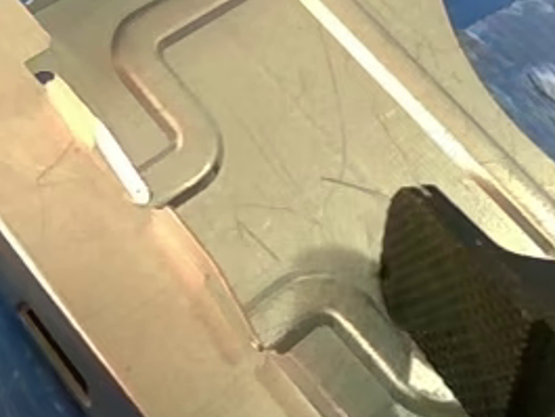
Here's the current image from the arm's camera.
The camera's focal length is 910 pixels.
Which is farther from the spot the photo was taken from, the surface at (86, 348) or the surface at (533, 189)? Answer: The surface at (533, 189).
What's the distance from my viewpoint to the surface at (30, 122) in inches? Answer: Approximately 5 in.
the surface at (89, 380) or the surface at (507, 193) nearer to camera Answer: The surface at (89, 380).
How far is the surface at (300, 5) from the surface at (86, 348) in inches? Answer: Approximately 3 in.
At what distance from the camera does the surface at (300, 5) appear in inches? Answer: Approximately 7 in.
